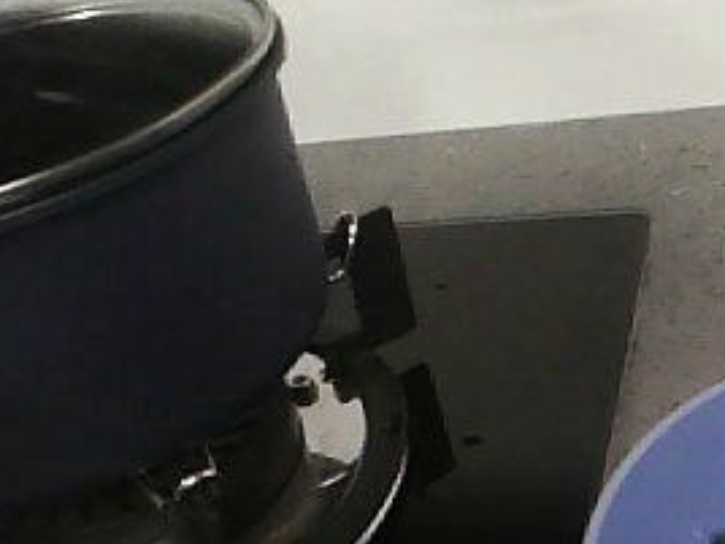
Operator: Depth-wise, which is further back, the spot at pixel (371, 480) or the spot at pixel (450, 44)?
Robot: The spot at pixel (450, 44), it's more distant.
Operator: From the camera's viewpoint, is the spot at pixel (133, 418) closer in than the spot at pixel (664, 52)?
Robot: yes
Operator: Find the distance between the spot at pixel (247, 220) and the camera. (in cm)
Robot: It's 34.0 centimetres away.
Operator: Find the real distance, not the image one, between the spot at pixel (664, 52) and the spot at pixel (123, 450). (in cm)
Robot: About 35.9 centimetres.
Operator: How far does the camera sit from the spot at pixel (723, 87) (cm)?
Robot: About 59.9 centimetres.
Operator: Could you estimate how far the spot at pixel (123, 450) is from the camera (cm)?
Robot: Depth: 33.3 centimetres.
